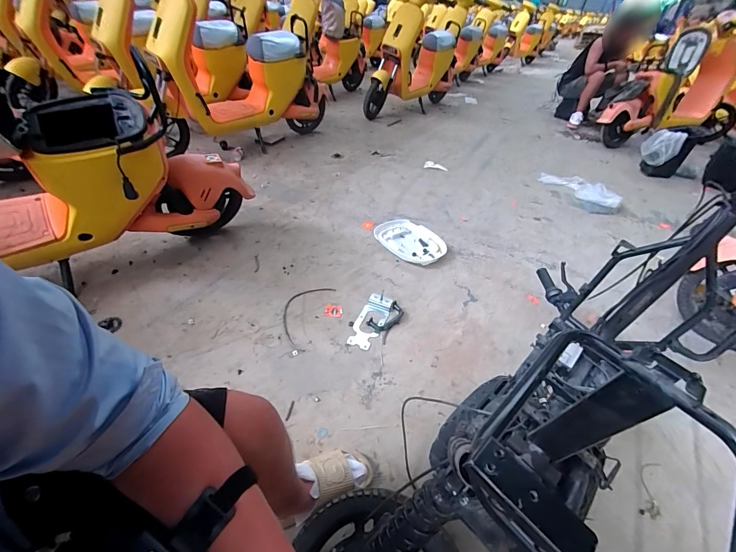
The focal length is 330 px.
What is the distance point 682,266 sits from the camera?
0.731 metres

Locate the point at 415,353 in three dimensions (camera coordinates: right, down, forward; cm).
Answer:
(16.6, 27.1, 116.5)

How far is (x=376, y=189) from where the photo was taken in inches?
81.87

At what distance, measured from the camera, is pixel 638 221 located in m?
1.933

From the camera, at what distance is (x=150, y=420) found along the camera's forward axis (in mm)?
324

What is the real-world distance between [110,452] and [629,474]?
116.5 cm

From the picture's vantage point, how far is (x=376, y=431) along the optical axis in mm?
946

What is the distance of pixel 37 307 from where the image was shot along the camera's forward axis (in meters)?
0.226

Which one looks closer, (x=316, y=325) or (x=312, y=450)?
(x=312, y=450)

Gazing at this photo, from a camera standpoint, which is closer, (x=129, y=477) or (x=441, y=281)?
(x=129, y=477)

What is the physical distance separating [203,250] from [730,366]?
2089 mm

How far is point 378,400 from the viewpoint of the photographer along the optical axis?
102.4cm

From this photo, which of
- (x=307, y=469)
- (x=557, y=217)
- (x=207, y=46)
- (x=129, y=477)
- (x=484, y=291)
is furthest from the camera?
(x=207, y=46)

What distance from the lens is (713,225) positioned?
685mm

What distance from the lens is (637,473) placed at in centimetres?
90.0

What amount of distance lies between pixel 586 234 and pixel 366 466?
1.712m

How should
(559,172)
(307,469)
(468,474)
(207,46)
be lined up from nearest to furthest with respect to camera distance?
(468,474) → (307,469) → (207,46) → (559,172)

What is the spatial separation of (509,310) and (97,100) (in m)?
1.585

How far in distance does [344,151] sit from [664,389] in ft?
7.992

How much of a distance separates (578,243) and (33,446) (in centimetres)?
207.4

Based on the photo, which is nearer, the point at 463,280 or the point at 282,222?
the point at 463,280

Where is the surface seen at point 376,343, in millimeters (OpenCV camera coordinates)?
(30, 241, 1188)

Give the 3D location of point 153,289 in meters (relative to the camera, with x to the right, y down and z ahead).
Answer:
(-0.822, 0.051, 1.285)
